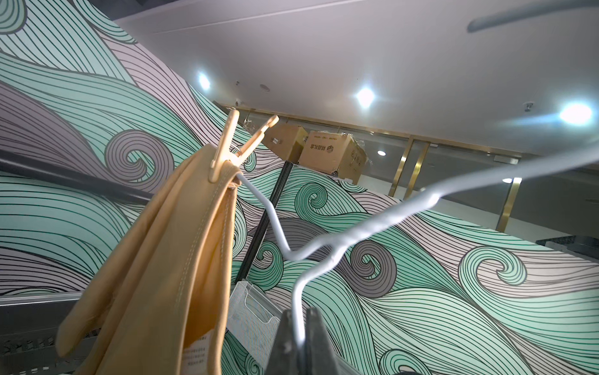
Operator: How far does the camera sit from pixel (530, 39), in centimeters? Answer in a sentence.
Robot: Pixel (530, 39) is at a depth of 114.6 cm.
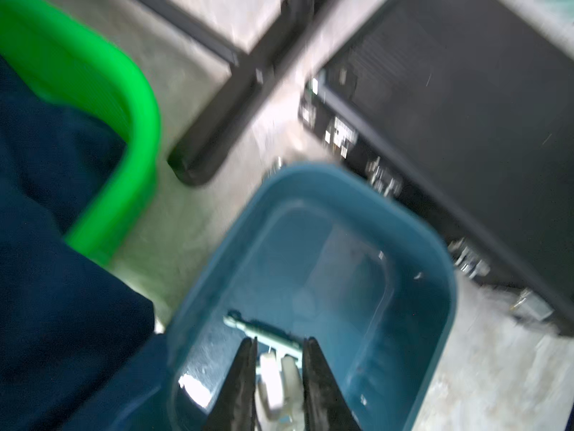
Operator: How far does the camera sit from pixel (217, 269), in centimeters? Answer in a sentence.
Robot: Pixel (217, 269) is at a depth of 17.3 cm.
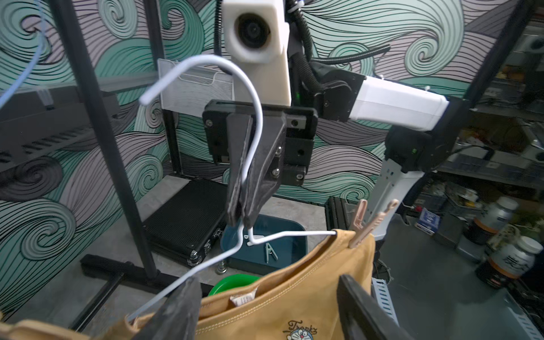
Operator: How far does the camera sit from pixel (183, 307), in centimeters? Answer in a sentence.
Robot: Pixel (183, 307) is at a depth of 7.3 cm.
